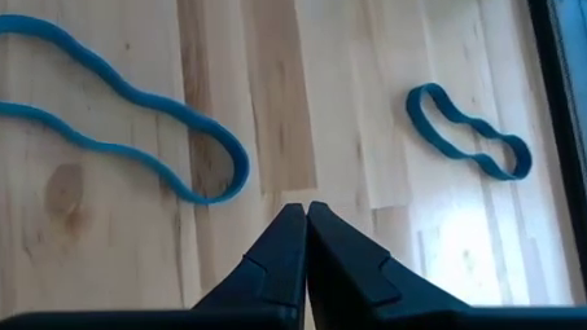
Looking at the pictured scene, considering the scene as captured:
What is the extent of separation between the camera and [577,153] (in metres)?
0.451

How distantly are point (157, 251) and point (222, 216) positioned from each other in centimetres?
4.2

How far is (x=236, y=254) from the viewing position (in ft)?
0.805

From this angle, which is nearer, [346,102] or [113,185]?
[113,185]

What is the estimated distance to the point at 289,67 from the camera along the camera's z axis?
0.284 m

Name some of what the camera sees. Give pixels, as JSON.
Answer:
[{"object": "near-centre band", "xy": [93, 110]}]

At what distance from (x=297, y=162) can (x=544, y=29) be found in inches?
14.11

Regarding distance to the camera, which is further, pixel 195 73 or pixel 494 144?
pixel 494 144

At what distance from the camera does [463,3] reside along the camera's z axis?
405 mm

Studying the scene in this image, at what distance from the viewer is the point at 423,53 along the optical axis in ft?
1.190

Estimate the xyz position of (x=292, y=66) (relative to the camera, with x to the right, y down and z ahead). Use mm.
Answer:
(-1, -67, 285)

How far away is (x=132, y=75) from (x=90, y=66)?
23mm

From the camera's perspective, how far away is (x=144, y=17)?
23.3 cm

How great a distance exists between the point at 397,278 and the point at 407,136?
284 mm

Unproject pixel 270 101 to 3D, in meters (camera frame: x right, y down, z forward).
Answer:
(-0.015, -0.041, 0.272)

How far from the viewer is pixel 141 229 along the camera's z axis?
218 mm

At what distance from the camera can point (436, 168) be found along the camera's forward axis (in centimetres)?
35.2

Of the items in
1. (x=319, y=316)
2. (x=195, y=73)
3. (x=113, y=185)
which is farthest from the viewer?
(x=195, y=73)
